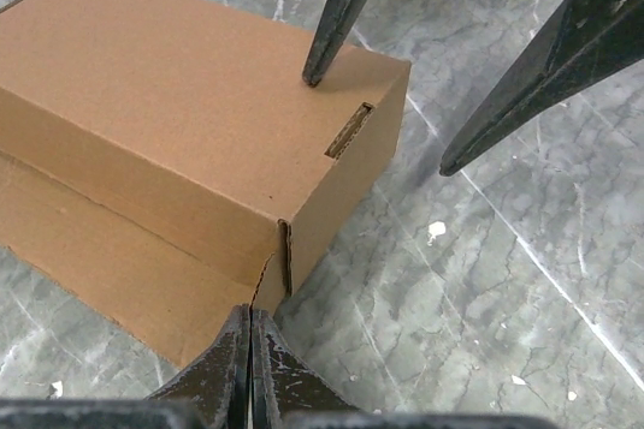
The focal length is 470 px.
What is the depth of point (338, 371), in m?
0.177
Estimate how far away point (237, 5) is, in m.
0.294
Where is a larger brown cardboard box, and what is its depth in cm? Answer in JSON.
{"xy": [147, 149], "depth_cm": 16.3}
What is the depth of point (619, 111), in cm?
22.2
